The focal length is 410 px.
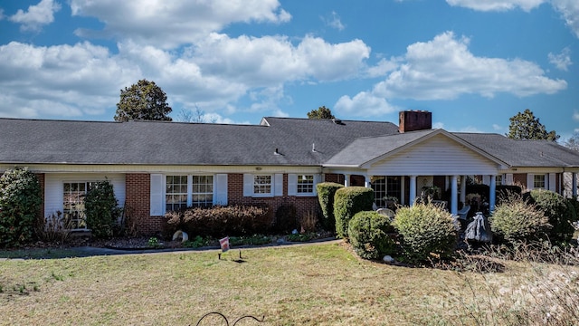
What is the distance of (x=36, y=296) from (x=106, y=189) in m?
6.93

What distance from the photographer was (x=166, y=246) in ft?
46.3

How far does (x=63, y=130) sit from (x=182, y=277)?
38.6ft

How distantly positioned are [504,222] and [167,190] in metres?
12.4

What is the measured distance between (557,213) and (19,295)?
16414 millimetres

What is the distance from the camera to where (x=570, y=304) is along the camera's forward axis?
488cm

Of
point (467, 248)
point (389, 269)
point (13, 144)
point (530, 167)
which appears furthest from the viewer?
point (530, 167)

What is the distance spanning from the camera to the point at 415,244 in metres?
11.7

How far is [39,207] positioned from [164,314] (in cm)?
984

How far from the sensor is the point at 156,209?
16.1m

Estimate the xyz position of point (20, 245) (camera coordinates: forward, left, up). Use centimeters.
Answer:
(1369, 906, -279)

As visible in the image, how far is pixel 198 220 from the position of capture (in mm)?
15047

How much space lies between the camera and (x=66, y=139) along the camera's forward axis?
56.2ft

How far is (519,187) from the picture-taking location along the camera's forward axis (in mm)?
18828

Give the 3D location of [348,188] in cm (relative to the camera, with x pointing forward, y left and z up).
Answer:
(1485, -217, -94)

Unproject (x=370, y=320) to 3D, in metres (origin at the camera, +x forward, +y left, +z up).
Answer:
(7.45, -1.48, -2.88)

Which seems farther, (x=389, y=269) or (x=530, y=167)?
(x=530, y=167)

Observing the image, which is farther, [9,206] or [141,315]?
[9,206]

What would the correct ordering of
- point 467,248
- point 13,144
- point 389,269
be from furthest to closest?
1. point 13,144
2. point 467,248
3. point 389,269

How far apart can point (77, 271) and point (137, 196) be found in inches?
216

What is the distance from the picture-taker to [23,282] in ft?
31.1

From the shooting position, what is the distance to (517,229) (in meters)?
13.0

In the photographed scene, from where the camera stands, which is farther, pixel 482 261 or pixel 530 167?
pixel 530 167
